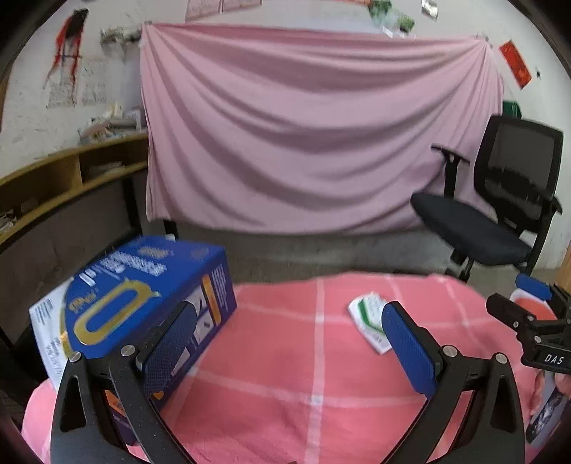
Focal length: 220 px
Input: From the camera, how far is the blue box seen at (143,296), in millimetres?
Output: Roughly 117 mm from the viewpoint.
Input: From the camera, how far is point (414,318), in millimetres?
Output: Roughly 215 mm from the viewpoint.
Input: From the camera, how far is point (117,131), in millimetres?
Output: Roughly 636 mm from the viewpoint.
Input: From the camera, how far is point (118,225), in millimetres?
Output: Roughly 1004 mm from the viewpoint.
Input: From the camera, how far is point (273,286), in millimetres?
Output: Roughly 267 mm from the viewpoint.
